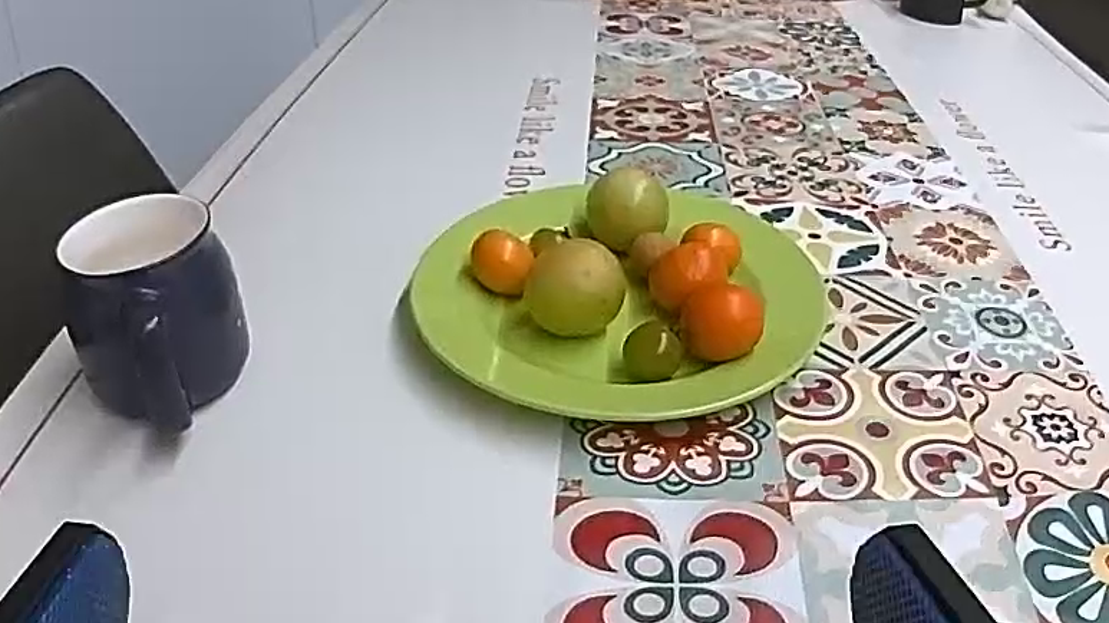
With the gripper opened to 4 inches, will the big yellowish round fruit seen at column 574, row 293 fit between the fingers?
yes

